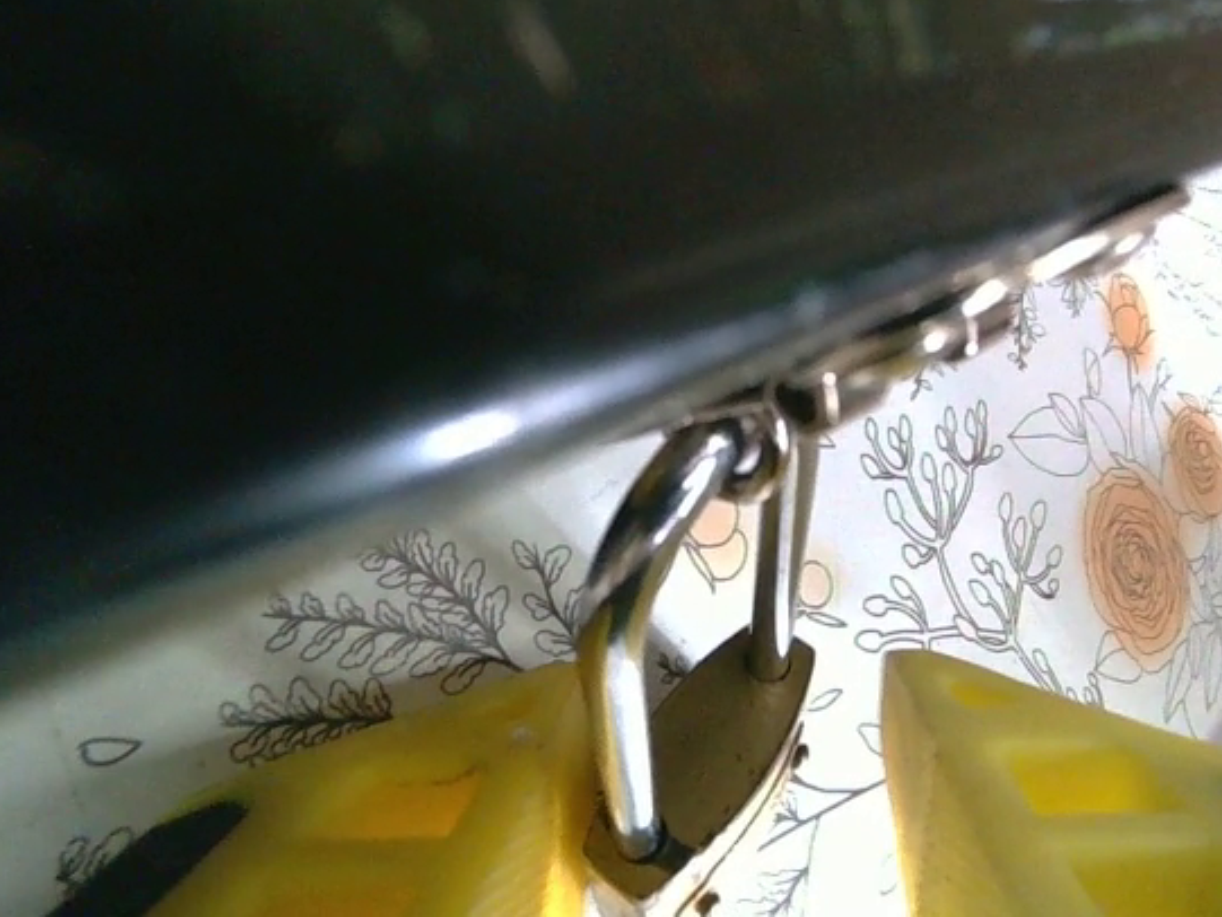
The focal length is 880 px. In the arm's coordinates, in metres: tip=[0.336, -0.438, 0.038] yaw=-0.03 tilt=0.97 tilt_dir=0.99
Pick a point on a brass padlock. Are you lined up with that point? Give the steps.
Brass padlock: at (723, 748)
Spot straight below the gripper: (736, 698)
Gap right in the image ≈ -0.003 m
Gap up in the image ≈ -0.005 m
Image right, in the arm's axes = (cos(yaw), sin(yaw)) = (cos(-0.03), sin(-0.03)) = (1.000, -0.030)
Image up, in the arm's axes = (-sin(yaw), cos(yaw)) = (0.030, 1.000)
Move = gap right × image right + gap up × image up = -0.003 × (1.000, -0.030) + (-0.005) × (0.030, 1.000) = (-0.003, -0.005) m
Target = tip + move = (0.336, -0.438) + (-0.003, -0.005) = (0.333, -0.443) m
Distance to move = √((-0.003)² + (-0.005)²) = 0.006 m
Lined up (within 0.02 m)? 0.006 < 0.02, so yes
